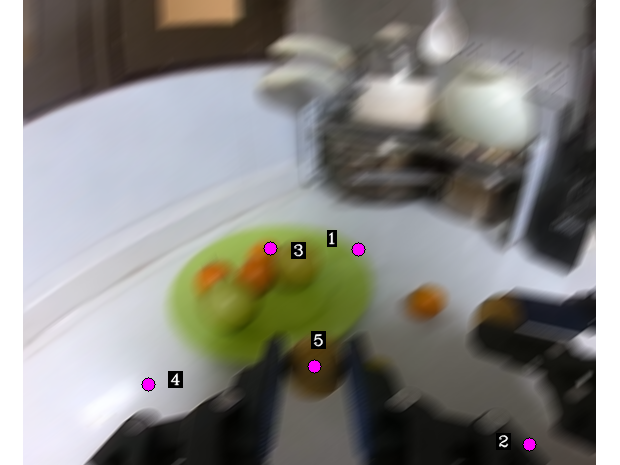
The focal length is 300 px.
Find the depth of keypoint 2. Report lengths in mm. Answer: Roughly 139 millimetres.
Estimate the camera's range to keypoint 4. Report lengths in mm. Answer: Maybe 216 millimetres.
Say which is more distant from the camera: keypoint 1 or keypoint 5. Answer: That's keypoint 1.
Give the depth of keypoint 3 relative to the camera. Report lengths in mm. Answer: 343 millimetres from the camera.
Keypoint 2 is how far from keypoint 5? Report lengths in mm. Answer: approx 210 millimetres
